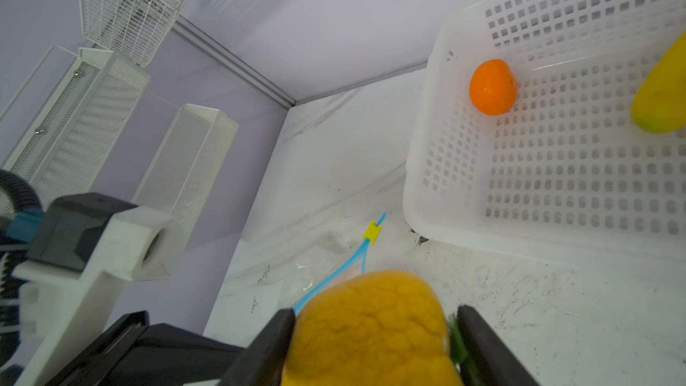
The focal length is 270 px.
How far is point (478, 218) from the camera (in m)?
0.31
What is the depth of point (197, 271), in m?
0.66
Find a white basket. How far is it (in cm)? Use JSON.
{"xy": [550, 182], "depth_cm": 27.8}
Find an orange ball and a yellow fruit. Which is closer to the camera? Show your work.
Orange ball: at (493, 82), depth ≈ 30.4 cm
Yellow fruit: at (369, 348), depth ≈ 6.7 cm
Depths: 6.7 < 30.4
Closer to the camera: yellow fruit
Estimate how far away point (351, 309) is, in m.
0.07
